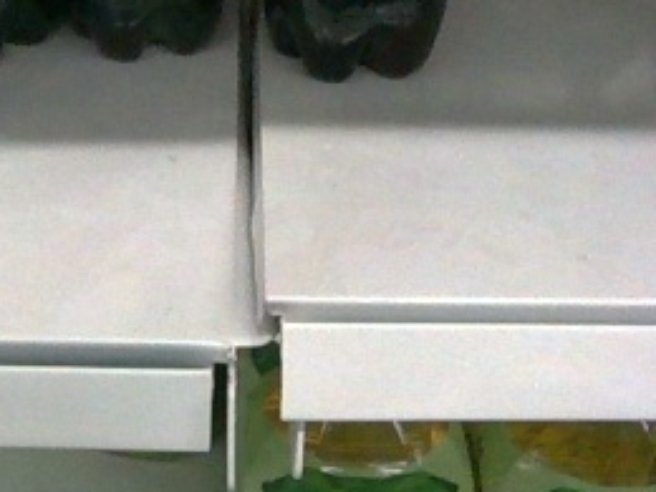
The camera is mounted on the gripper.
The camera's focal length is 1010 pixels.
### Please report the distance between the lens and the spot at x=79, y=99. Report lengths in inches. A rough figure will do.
17 in

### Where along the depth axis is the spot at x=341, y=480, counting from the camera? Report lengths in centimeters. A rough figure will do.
41 cm

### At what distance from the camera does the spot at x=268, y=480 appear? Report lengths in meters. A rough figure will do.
0.42 m

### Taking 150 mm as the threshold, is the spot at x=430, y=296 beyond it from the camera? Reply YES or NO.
YES

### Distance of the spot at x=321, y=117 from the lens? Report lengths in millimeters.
408 mm

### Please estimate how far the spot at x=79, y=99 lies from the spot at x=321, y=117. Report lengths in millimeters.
106 mm

